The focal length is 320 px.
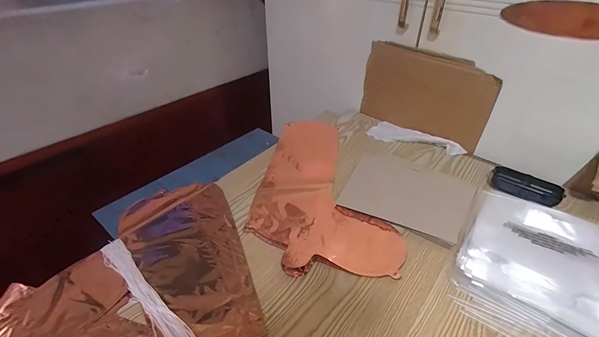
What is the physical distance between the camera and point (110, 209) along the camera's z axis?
0.567 metres

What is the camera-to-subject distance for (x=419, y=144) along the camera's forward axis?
72.1 centimetres

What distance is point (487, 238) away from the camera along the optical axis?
48.6cm

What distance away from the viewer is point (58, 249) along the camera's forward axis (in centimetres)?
77.0

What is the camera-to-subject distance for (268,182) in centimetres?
60.0

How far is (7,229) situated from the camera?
695 mm

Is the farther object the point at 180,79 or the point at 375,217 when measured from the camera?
the point at 180,79

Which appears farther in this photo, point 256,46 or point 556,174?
point 256,46

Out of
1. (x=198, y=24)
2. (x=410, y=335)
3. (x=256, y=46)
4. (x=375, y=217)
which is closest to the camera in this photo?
(x=410, y=335)

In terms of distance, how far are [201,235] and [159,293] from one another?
9.9 cm

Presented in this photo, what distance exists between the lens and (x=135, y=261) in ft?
1.498

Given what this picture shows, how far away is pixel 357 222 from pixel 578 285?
299 millimetres

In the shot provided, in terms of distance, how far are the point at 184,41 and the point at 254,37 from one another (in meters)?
0.273

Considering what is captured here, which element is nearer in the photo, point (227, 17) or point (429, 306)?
point (429, 306)

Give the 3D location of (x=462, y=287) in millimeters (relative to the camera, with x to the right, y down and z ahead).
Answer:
(217, 159, 424)

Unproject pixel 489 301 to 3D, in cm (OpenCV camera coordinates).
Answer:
(24.6, 17.2, 41.1)

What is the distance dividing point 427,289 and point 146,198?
0.486 m

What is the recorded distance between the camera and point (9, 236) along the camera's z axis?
27.57 inches

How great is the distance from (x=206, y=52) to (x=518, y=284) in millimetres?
1139

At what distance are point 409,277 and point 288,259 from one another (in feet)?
0.557

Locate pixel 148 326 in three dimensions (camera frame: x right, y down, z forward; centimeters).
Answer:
(-18.0, 18.8, 37.9)

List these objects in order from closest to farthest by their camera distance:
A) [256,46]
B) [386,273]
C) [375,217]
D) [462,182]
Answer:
[386,273] → [375,217] → [462,182] → [256,46]

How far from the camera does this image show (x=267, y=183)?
597 millimetres
